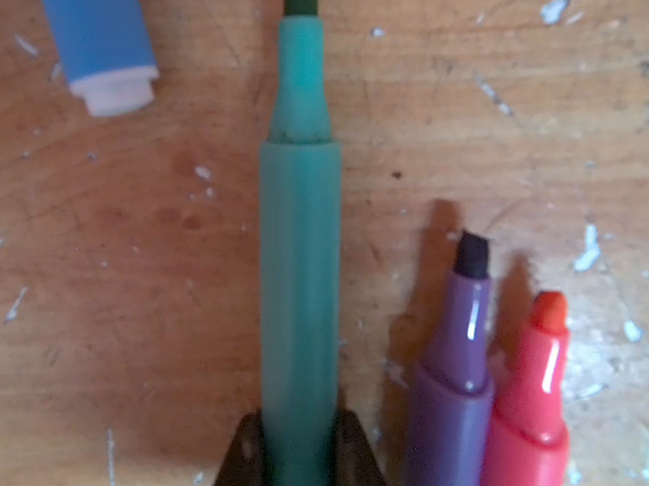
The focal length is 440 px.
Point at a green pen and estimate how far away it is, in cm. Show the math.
Position in the image: (288, 411)
Edges: (261, 281), (338, 282)
Size in pixels = sqrt((338 - 261)^2 + (282 - 281)^2) = 77 px
Physical size: about 1.4 cm
Depth = focal length * physical size / size in pixels = 440 * 1.4 / 77 = 8.0 cm
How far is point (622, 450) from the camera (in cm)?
9.4
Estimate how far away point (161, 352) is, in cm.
9.7
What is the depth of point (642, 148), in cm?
8.2
